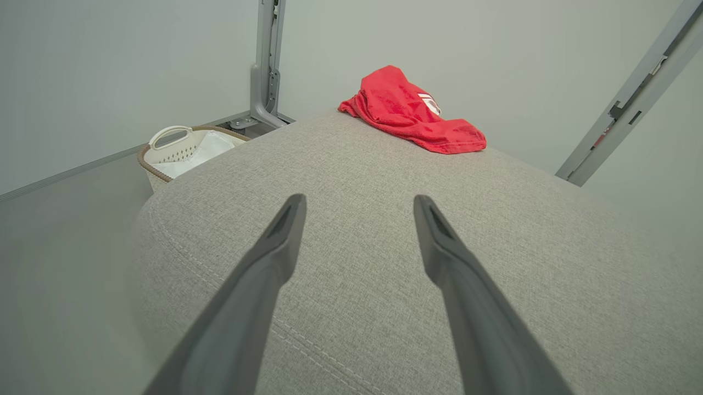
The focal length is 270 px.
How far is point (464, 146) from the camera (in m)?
0.434
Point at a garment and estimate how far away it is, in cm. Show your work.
Position in the image: (396, 107)
Edge pixels: (361, 86), (486, 143)
Apparent span = √((486 - 361)² + (143 - 86)²) = 137 px
Physical span ≈ 23.6 cm
Depth = focal length · physical span / apparent span = 270 · 23.6 / 137 = 46.5 cm
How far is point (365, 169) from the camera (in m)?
0.327
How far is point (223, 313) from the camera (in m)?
0.061
